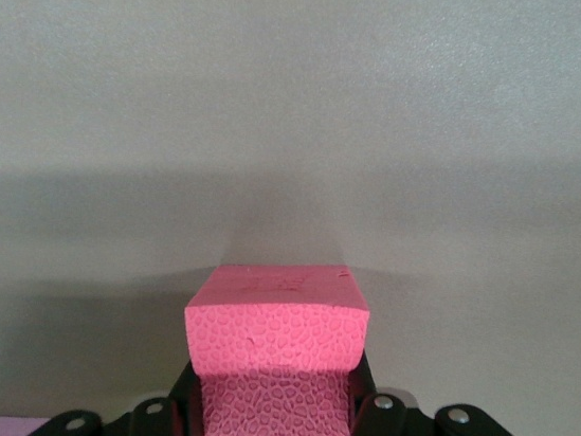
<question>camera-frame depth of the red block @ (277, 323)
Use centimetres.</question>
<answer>approx. 12.5 cm</answer>
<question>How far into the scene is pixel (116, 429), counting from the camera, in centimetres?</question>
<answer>approx. 11.5 cm</answer>
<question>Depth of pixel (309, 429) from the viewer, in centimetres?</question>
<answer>approx. 12.4 cm</answer>
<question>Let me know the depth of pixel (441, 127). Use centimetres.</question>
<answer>approx. 17.5 cm</answer>
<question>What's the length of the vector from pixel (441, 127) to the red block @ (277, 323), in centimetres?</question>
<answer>approx. 11.2 cm</answer>
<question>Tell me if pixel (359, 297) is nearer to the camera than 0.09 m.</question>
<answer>no</answer>
